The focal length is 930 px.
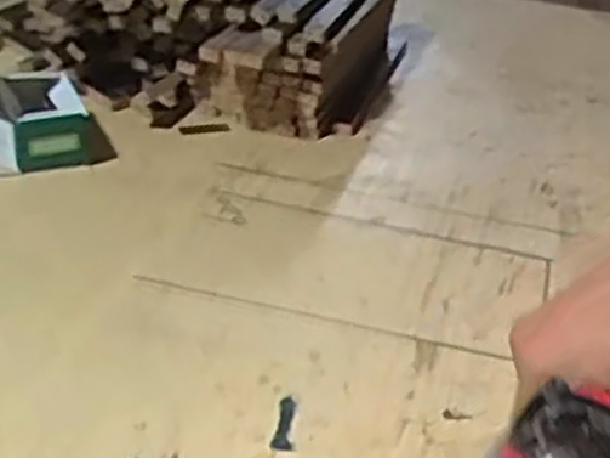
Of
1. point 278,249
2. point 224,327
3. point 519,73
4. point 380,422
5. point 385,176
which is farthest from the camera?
point 519,73

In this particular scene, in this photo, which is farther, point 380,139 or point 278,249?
point 380,139

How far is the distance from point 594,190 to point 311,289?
351mm

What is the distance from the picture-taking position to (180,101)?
981 millimetres

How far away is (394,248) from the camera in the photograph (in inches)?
30.62

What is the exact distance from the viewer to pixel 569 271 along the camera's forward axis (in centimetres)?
76.6

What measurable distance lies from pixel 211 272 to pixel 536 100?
0.557 metres

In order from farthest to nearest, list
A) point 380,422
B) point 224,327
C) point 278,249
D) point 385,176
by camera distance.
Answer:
point 385,176 → point 278,249 → point 224,327 → point 380,422

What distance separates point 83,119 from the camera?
830 millimetres

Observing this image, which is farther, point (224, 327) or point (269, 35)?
point (269, 35)

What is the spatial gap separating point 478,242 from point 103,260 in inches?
12.41

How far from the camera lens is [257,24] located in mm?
905

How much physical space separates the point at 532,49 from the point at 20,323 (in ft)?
2.818

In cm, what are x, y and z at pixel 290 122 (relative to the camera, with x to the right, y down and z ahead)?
(-1.4, -10.9, 94.9)

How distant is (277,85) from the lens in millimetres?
936

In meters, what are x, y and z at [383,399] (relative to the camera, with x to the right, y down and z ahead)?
(0.052, 0.113, 0.611)

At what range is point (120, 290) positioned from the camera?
2.254ft

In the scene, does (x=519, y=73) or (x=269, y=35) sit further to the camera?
(x=519, y=73)

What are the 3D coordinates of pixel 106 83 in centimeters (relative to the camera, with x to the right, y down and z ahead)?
(-21.2, -15.5, 100.9)

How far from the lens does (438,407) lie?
603 mm

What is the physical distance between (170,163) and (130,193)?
75 millimetres

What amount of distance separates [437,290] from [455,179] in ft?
0.678

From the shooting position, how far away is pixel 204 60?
2.945ft
